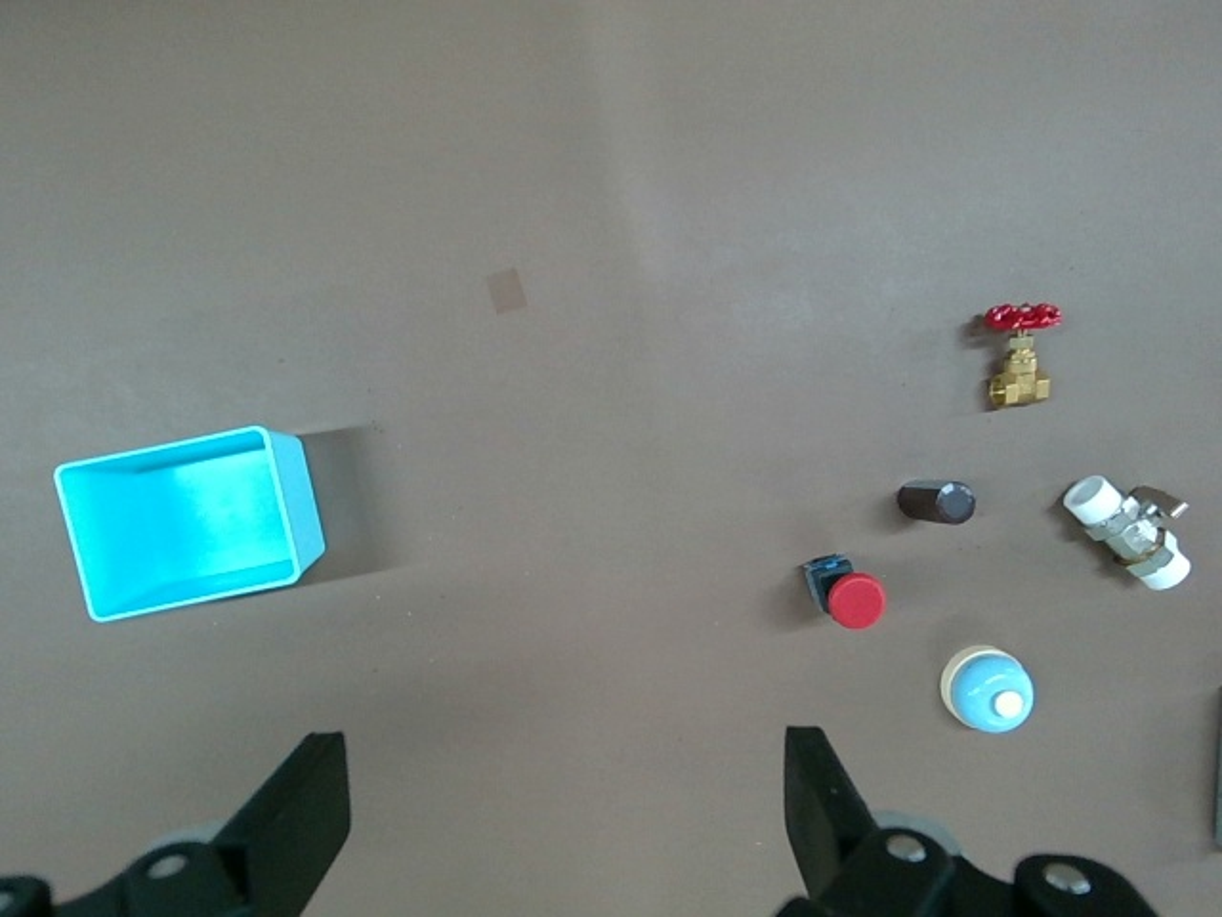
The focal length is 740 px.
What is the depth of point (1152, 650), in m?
0.584
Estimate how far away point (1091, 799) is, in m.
0.591
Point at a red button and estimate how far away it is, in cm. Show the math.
Position in the image: (860, 597)
Edge pixels: (829, 600), (884, 600)
Size in pixels = 884 - 829 = 55 px
Actual size: about 3.8 cm
Distance from the camera = focal length * actual size / size in pixels = 740 * 3.8 / 55 = 51.1 cm
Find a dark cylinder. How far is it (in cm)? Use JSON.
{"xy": [930, 501], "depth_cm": 52.2}
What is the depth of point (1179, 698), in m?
0.587
